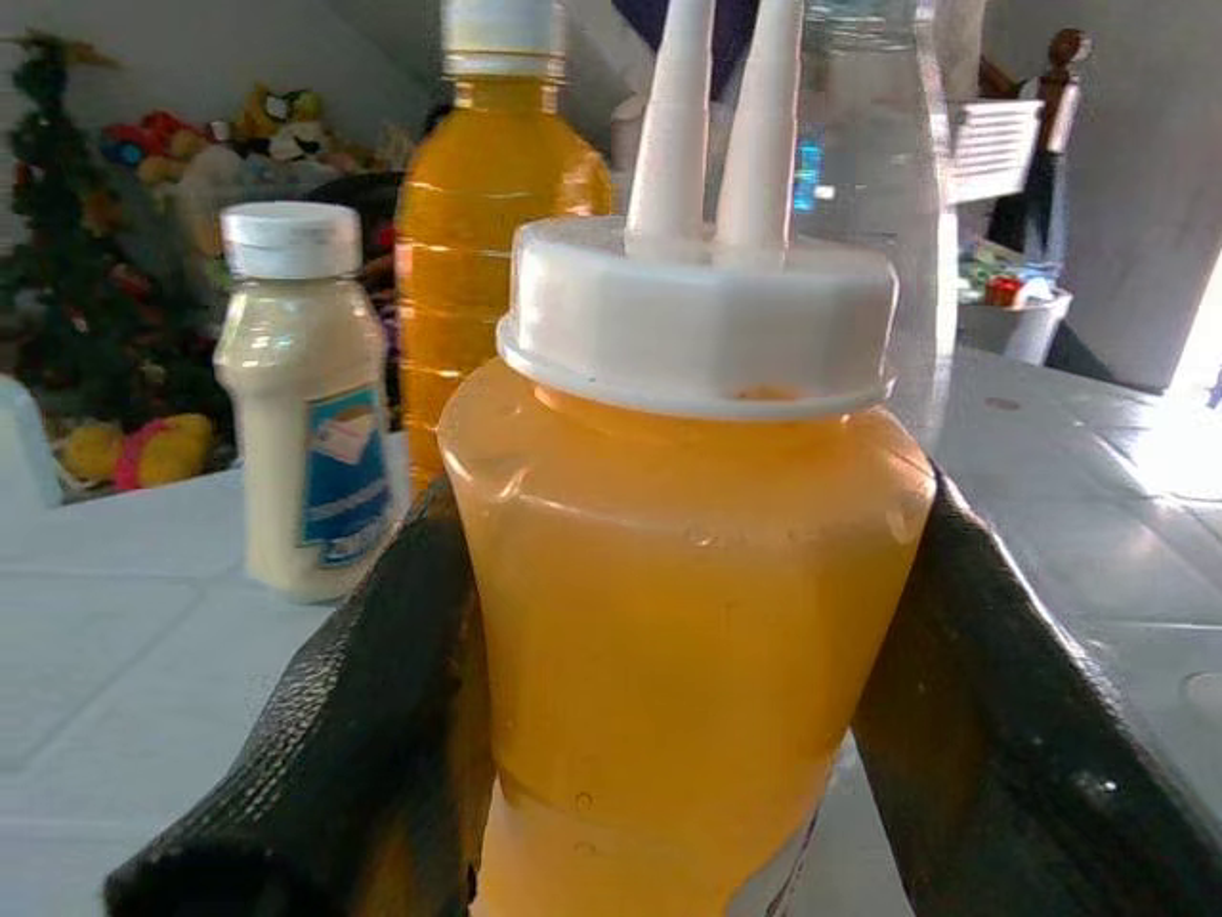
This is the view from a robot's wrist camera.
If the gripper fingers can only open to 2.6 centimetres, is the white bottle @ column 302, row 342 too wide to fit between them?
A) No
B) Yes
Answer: B)
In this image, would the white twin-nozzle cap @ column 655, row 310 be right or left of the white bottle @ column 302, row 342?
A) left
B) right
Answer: B)
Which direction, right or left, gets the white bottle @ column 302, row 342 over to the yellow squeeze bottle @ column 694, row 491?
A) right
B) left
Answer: A)
